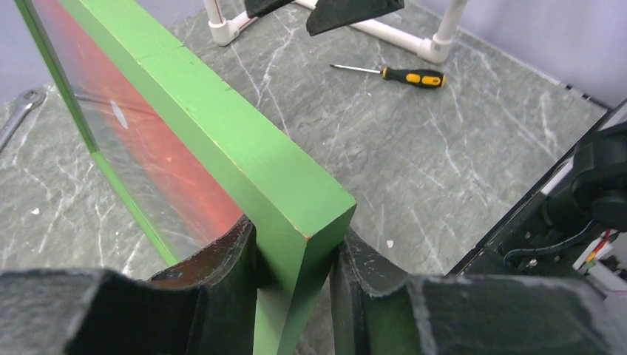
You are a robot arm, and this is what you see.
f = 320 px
Pick the nearer of pixel [504, 59] and pixel [509, 239].
[1] pixel [504, 59] [2] pixel [509, 239]

2

farther from camera: pixel [607, 104] or pixel [306, 15]?
[1] pixel [306, 15] [2] pixel [607, 104]

1

How far does pixel [509, 239] sit from pixel [27, 168]?
[1] 71 centimetres [2] 36 centimetres [3] 50 centimetres [4] 99 centimetres

1

pixel [517, 290] or pixel [27, 168] nearer to camera
[1] pixel [27, 168] [2] pixel [517, 290]

2

Has pixel [334, 155] got more than 30 centimetres of space between it and the camera?
[1] Yes [2] No

1

